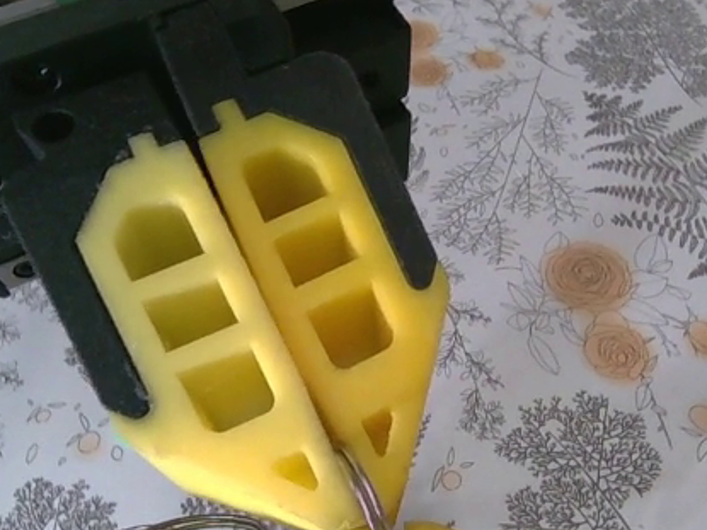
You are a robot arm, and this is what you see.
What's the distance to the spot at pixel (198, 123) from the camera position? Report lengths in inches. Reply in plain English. Relative to the camera, the spot at pixel (198, 123) sits at a depth of 3.9 inches.
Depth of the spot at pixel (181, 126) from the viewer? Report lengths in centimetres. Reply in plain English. In this image, the depth of the spot at pixel (181, 126) is roughly 10.9 centimetres.
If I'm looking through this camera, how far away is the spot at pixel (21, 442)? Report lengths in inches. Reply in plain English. The z-distance from the camera to the spot at pixel (21, 442) is 10.6 inches.
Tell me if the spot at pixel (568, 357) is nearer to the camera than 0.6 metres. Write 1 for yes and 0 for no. 1
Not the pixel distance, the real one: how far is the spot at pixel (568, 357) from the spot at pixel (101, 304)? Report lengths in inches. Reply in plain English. distance from the spot at pixel (568, 357) to the spot at pixel (101, 304) is roughly 8.6 inches
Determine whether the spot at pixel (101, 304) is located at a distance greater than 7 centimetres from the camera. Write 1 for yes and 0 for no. 1
